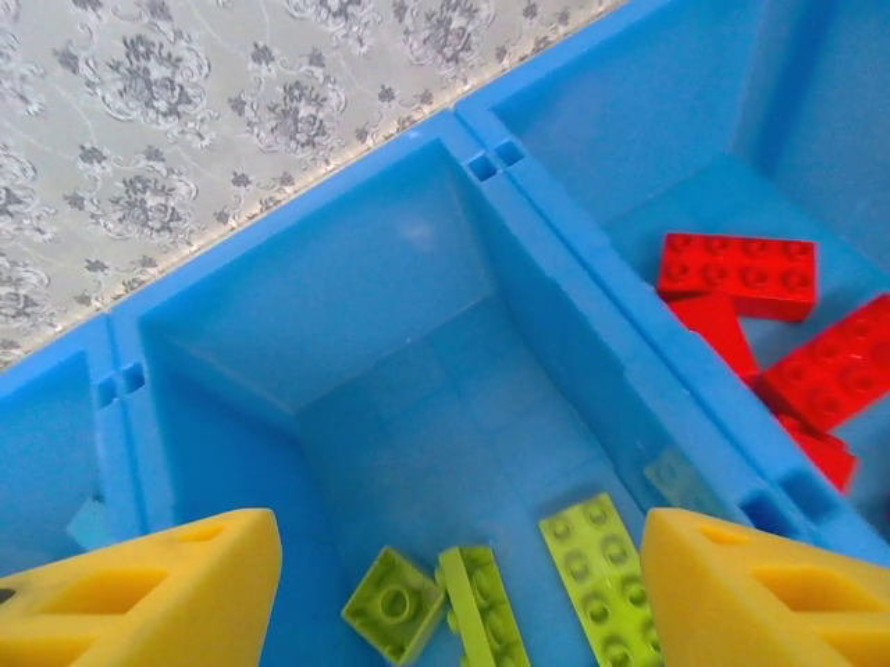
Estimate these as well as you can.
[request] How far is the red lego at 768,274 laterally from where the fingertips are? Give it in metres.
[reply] 0.136 m right.
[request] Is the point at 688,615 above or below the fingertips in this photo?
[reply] Below.
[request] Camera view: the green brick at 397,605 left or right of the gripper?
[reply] Left.
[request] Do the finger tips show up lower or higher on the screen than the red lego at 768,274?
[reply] Lower.
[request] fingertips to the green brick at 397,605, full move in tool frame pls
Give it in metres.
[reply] 0.024 m left, 0.121 m down and 0.082 m forward.
